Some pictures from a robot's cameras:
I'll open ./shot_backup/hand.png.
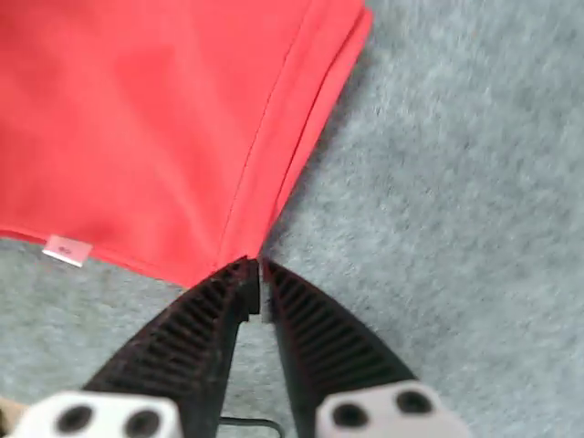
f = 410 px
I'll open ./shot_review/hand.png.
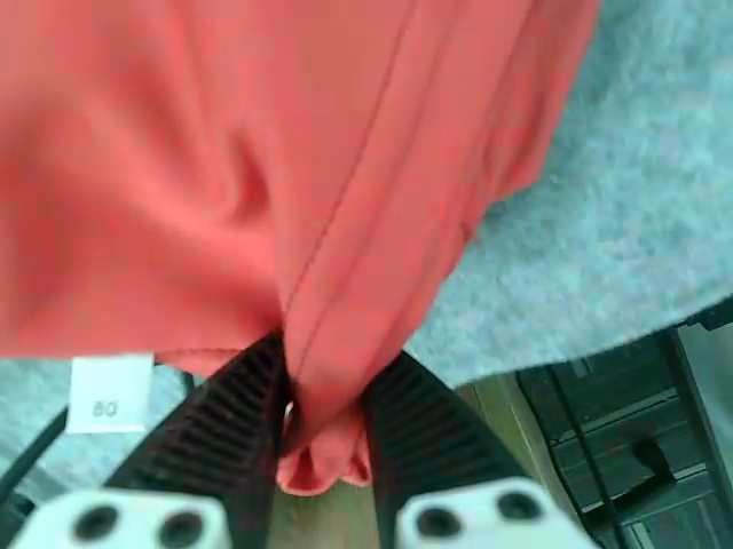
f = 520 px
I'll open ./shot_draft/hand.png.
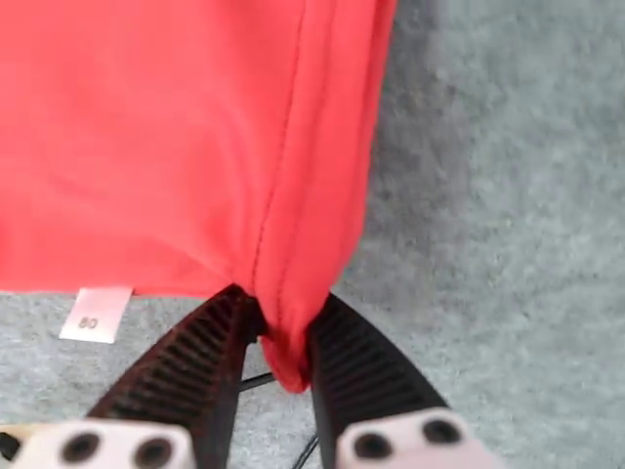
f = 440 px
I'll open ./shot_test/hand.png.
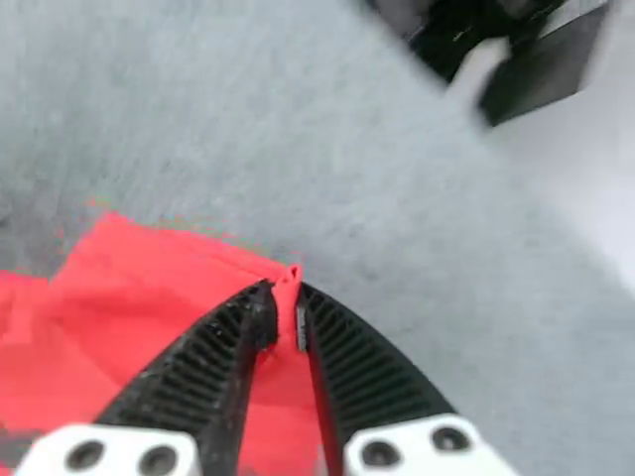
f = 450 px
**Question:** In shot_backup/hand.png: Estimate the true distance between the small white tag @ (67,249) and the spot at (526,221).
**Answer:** 23.5 cm.

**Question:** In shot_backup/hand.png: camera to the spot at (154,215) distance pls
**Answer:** 19.7 cm.

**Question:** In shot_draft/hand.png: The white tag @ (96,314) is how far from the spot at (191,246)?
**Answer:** 4.8 cm.

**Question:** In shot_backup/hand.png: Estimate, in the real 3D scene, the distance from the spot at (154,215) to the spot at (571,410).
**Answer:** 29.8 cm.

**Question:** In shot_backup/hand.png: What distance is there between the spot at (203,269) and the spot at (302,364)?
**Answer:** 12.2 cm.

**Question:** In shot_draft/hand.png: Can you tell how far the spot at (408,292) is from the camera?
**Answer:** 17.7 cm.

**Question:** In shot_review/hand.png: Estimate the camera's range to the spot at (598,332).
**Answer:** 13.0 cm.

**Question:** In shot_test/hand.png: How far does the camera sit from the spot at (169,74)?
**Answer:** 30.6 cm.

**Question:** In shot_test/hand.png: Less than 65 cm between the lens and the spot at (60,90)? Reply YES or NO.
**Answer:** YES.

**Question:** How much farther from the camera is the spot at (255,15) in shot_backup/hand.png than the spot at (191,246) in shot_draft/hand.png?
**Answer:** 2.4 cm.

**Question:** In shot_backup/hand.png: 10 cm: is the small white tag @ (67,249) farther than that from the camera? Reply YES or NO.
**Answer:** YES.

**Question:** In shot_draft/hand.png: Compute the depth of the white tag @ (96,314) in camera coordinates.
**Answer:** 16.5 cm.

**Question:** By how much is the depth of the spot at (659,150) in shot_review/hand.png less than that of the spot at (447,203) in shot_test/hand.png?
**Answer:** 26.3 cm.

